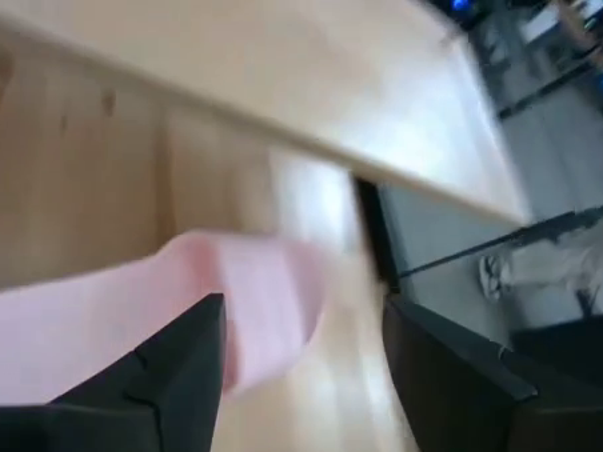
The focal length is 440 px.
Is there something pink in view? Yes, there is.
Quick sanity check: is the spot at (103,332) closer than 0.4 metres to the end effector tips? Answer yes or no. yes
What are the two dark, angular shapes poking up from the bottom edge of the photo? They are the fingers of the gripper that the camera is mounted on.
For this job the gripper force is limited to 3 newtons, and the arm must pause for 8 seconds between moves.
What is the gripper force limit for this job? The gripper force is limited to 3 newtons.
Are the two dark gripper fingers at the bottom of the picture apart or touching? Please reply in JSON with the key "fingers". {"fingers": "apart"}
